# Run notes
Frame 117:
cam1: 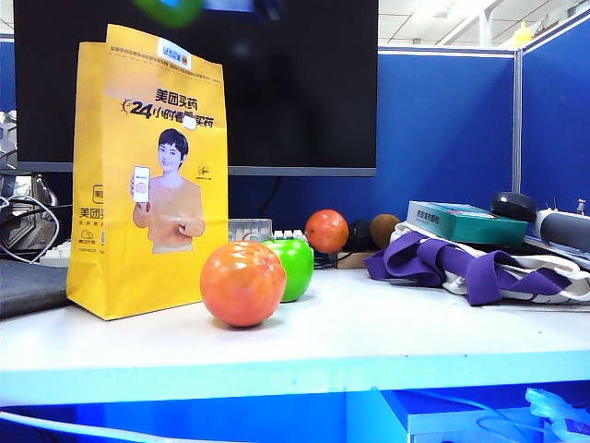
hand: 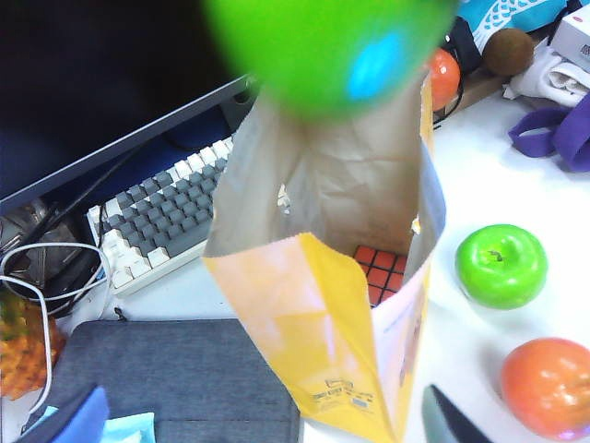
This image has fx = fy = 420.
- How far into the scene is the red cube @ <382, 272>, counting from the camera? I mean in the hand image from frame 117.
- 40.4 cm
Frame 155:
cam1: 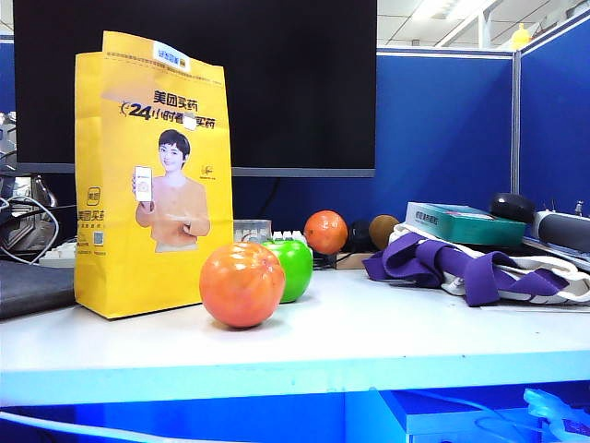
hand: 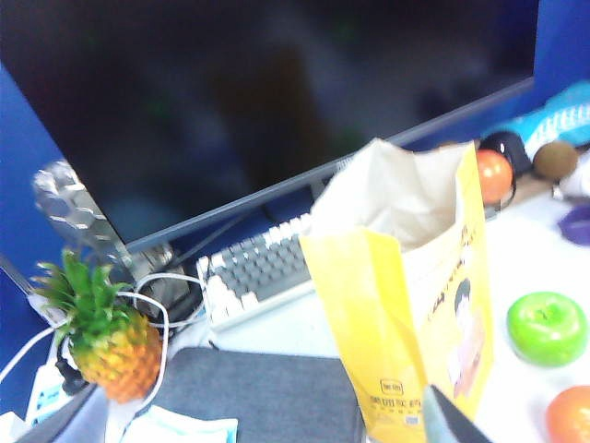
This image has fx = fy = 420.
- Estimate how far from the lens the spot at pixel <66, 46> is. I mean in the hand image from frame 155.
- 40.5 cm
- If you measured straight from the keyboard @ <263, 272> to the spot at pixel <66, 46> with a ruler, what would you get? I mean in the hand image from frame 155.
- 38.1 cm
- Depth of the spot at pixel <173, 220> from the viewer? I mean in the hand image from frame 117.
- 52.5 cm
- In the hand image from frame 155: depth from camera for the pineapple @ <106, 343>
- 50.8 cm
